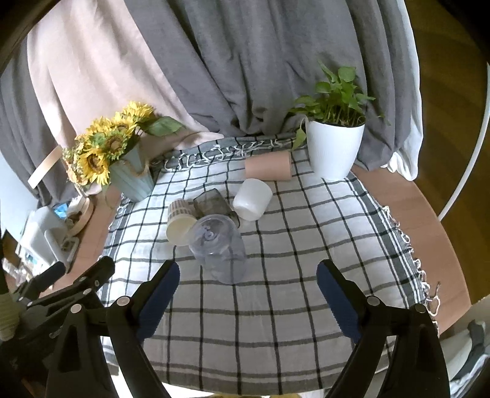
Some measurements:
- the white cup located at (250,202) width: 0.063 metres
- the potted plant located at (336,119) compared to the checked cloth located at (264,335), nearer: the checked cloth
- the potted plant located at (336,119) to the paper cup located at (181,220) dist: 0.395 metres
